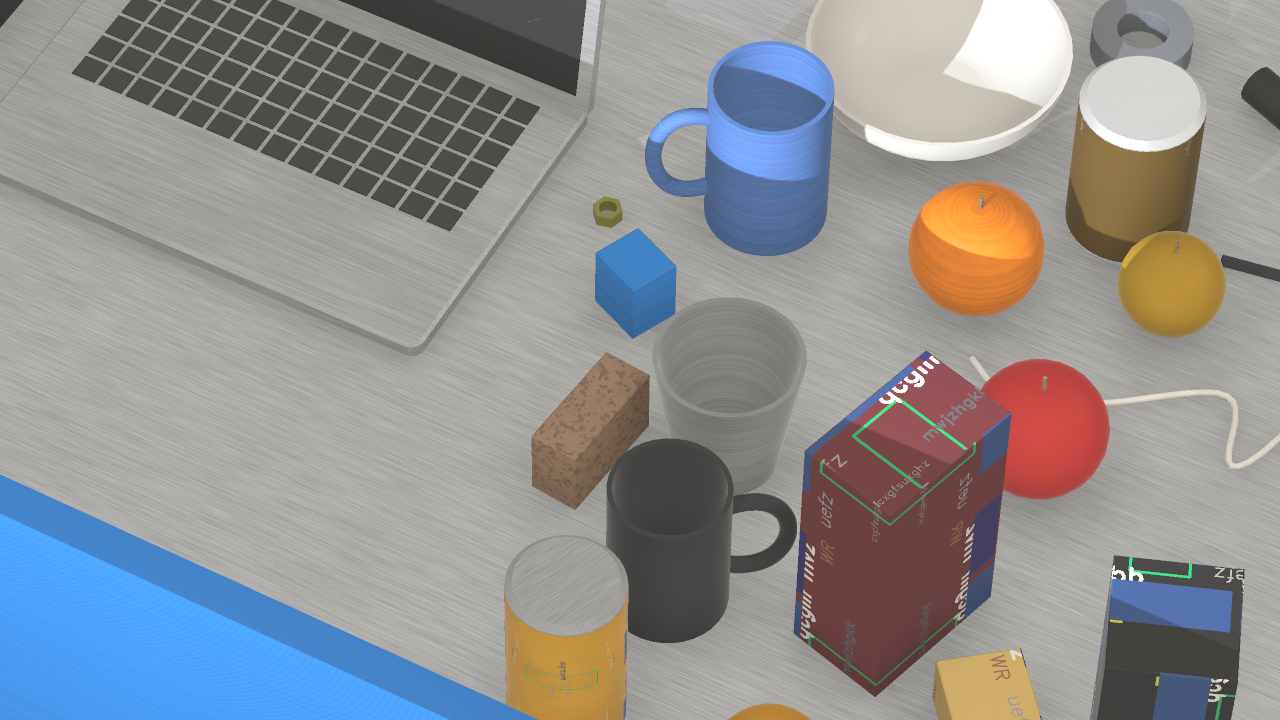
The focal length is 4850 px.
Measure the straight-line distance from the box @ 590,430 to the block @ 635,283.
roughly 0.11 metres
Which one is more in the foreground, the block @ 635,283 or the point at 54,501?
the point at 54,501
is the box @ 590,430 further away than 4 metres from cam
no
